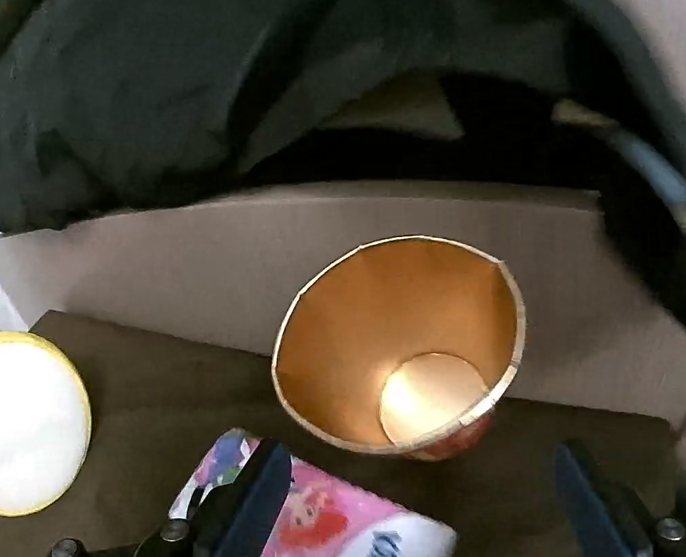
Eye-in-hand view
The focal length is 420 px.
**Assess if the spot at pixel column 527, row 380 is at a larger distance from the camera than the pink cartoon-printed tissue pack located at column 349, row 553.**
Yes.

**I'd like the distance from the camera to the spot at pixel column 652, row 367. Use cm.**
14.1 cm.

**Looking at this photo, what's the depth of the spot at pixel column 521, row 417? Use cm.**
16.7 cm.

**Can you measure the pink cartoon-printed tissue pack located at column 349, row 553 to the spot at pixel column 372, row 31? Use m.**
0.164 m.

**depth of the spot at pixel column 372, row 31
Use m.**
0.114 m.

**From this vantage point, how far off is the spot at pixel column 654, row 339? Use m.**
0.134 m.

